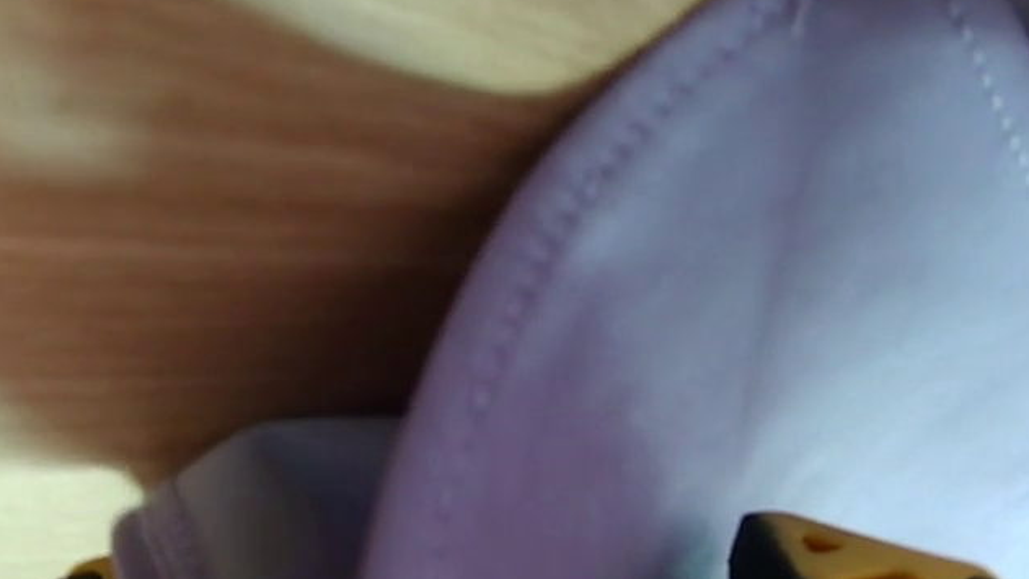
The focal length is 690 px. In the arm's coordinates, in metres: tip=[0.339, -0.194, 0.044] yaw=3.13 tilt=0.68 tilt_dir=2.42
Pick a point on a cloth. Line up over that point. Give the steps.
Cloth: at (812, 278)
Going straight down, the gripper lands at: (540, 549)
Error right in the picture: about 0.054 m
Error up in the picture: about 0.018 m
Picture right, in the arm's axes = (cos(yaw), sin(yaw)) = (cos(3.13), sin(3.13)) = (-1.000, 0.012)
Picture up, in the arm's axes = (-sin(yaw), cos(yaw)) = (-0.012, -1.000)
Move = error right * picture right + error up * picture up = 0.054 * (-1.000, 0.012) + 0.018 * (-0.012, -1.000) = (-0.054, -0.017) m
Target = tip + move = (0.339, -0.194) + (-0.054, -0.017) = (0.285, -0.211) m
Distance to move = sqrt((-0.054)^2 + (-0.017)^2) = 0.057 m
Lined up to begin with (within 0.02 m)? 0.057 >= 0.02, so no
